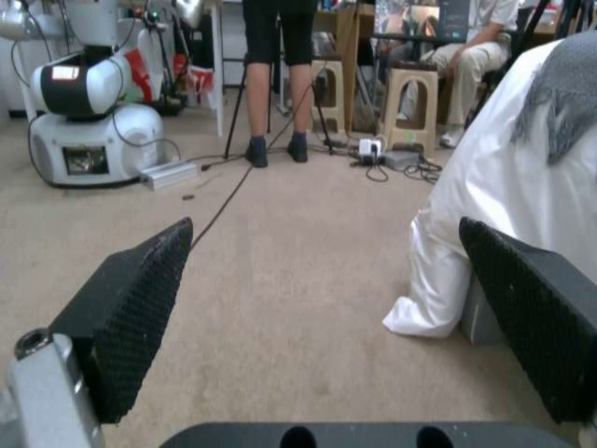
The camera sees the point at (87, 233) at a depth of 1.08 m.
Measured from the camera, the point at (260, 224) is 1.20 m away.
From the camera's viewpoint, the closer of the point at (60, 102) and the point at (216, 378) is the point at (216, 378).
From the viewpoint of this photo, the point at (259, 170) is 1.66 m away.
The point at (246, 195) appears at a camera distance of 1.40 m.
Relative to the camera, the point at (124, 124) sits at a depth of 1.32 m.
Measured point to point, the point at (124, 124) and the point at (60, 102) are 0.23 m apart.
